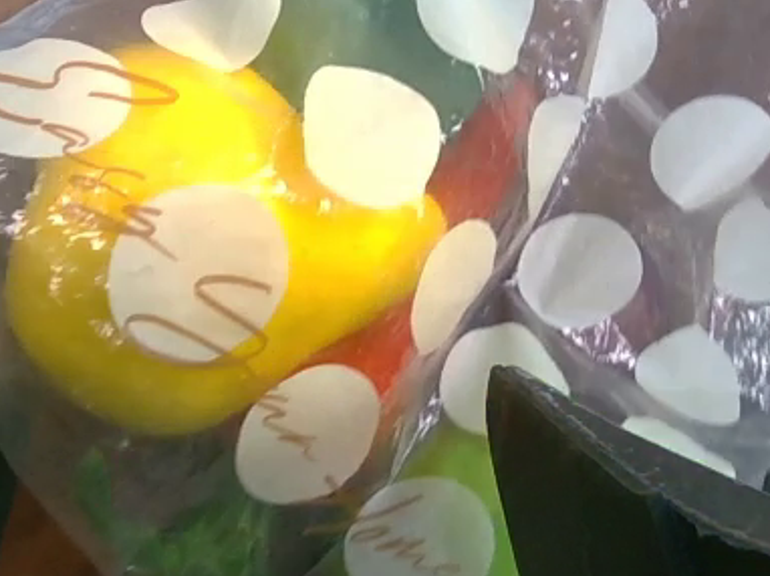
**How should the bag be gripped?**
Pinch a loose fold of the plastic gently, so that it doesn't tear and the contents aren't squeezed.

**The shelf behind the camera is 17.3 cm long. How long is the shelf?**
17.3 cm

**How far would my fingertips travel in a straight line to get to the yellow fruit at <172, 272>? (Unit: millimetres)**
roughly 39 millimeters

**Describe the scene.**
A clear plastic bag with white dots and brown handwriting-style print fills most of the view. Inside are a shiny yellow item, something red and some green items. A dark gripper finger reaches in from the lower right.

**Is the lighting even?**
No, there are bright glare spots

